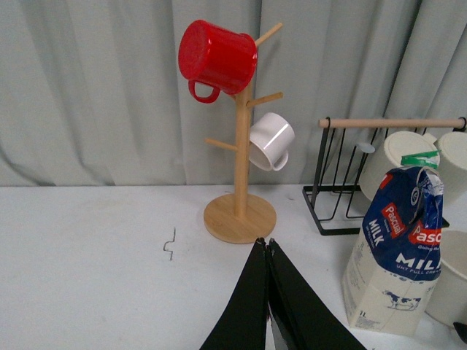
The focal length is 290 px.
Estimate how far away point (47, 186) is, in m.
0.60
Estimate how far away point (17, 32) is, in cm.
40.3
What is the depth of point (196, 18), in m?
0.41
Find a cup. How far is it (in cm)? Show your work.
Location: (271, 135)
Endpoints: (262, 169), (277, 114)
Size in pixels = sqrt((277 - 262)^2 + (169 - 114)^2) = 57 px
Real size: about 9.2 cm
Depth = focal length * real size / size in pixels = 290 * 9.2 / 57 = 46.8 cm
